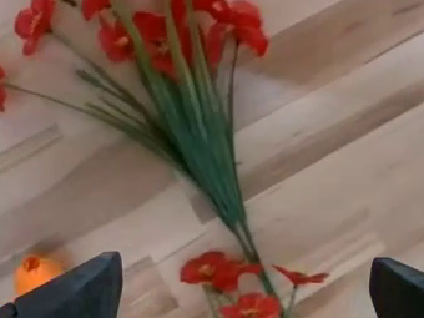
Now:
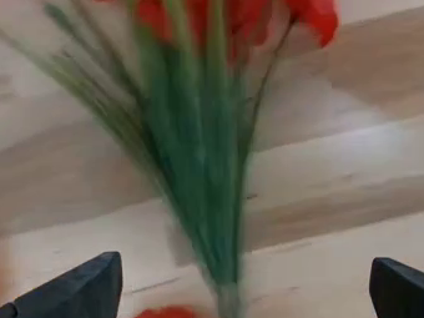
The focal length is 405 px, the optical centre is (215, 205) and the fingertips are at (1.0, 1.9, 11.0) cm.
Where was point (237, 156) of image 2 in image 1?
[228, 137]
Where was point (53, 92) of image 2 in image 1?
[91, 127]
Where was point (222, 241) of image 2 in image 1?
[229, 197]
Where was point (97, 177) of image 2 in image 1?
[136, 177]
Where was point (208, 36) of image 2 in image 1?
[196, 68]
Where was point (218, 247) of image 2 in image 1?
[227, 202]
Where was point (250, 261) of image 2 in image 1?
[250, 205]
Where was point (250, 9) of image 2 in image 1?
[211, 45]
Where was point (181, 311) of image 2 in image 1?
[213, 253]
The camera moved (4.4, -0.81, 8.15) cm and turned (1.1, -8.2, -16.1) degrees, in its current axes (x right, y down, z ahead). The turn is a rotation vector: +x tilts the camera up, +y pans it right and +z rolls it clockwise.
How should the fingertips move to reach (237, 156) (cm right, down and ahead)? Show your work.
Match in image 1: (228, 137)
Lens distortion: small
With the camera's turn undone = (228, 137) rotated by (-1.1, 8.2, 16.1) degrees = (304, 158)
Parallax in x = 304 - 237 = 67 px
Pixels from centre = 304 - 215 = 89 px
Depth = (focal length * move right - pixels from centre * move ahead) / parallax = (405 * 4.4 - 89 * 8.15) / 67 = (1782 - 725.35) / 67 = 1056.65 / 67 = 15.8 cm
Right of the camera = (x - centre x) * depth / focal length = (237 - 215) * 15.8 / 405 = 0.9 cm
Down from the camera = (y - centre y) * depth / focal length = (156 - 205) * 15.8 / 405 = -1.9 cm
From the fingertips = (right, down, depth) - fingertips = (0.9, -1.9, 15.8) - (1.0, 1.9, 11.0) = (-0.1, -3.8, 4.8) cm
Between the fingers? no
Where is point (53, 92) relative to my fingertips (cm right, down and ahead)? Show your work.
Match in image 1: (91, 127)
Lens distortion: small
With the camera's turn undone = (91, 127) rotated by (-1.1, 8.2, 16.1) degrees = (176, 115)
Parallax in x = 176 - 53 = 123 px
Pixels from centre = 176 - 215 = -39 px
Depth = (focal length * move right - pixels from centre * move ahead) / parallax = (405 * 4.4 - (-39) * 8.15) / 123 = (1782 - (-317.85)) / 123 = 2099.85 / 123 = 17.1 cm
Right of the camera = (x - centre x) * depth / focal length = (53 - 215) * 17.1 / 405 = -6.8 cm
Down from the camera = (y - centre y) * depth / focal length = (92 - 205) * 17.1 / 405 = -4.8 cm
From the fingertips = (right, down, depth) - fingertips = (-6.8, -4.8, 17.1) - (1.0, 1.9, 11.0) = (-7.8, -6.7, 6.1) cm
Between the fingers? no
